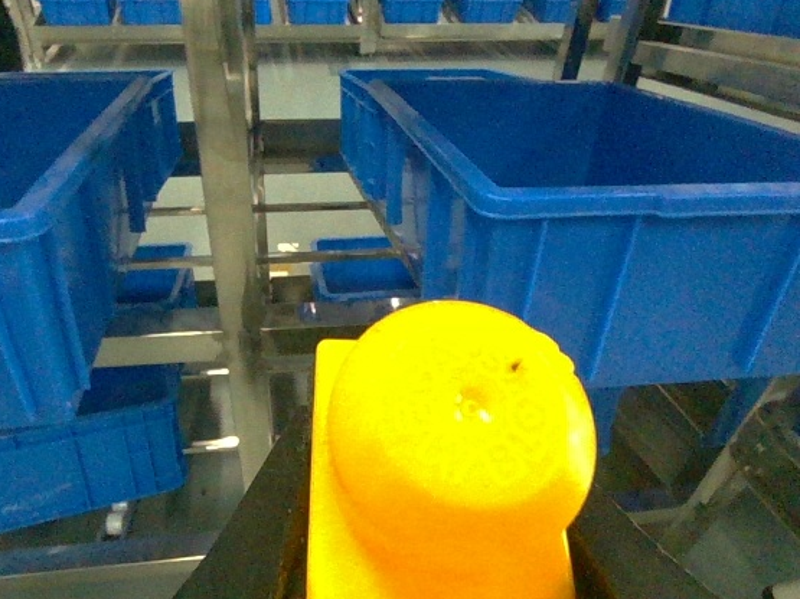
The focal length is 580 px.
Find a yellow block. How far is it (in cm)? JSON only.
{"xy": [454, 481], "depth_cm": 5.9}
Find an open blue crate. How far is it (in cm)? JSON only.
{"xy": [584, 216], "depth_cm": 37.7}
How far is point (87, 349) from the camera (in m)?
0.456
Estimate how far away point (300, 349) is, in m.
0.572
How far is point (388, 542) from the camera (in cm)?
6.5
